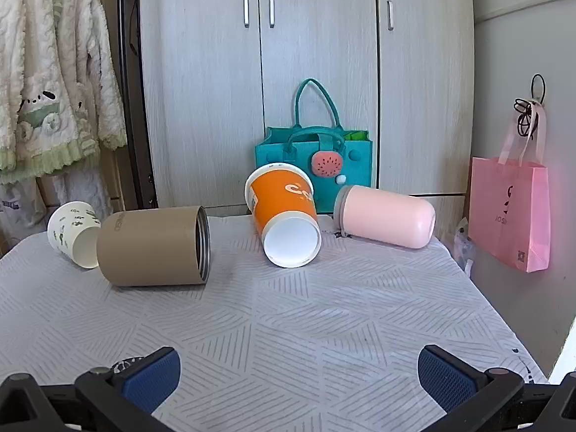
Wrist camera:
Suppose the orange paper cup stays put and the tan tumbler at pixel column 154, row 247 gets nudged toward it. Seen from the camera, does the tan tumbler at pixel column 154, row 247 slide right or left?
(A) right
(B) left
A
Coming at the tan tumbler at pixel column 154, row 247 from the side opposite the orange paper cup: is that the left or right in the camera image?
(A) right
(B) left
B
